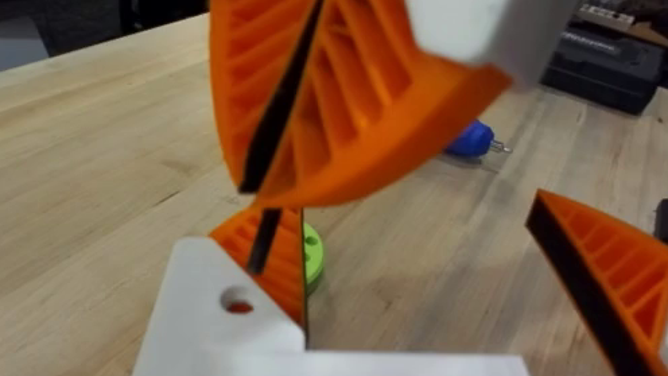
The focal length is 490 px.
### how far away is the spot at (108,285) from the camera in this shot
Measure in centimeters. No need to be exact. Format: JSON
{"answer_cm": 34}

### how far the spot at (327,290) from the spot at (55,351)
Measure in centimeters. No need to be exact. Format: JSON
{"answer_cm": 18}

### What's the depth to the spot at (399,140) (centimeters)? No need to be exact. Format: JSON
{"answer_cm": 10}

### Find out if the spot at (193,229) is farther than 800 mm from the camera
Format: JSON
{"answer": false}

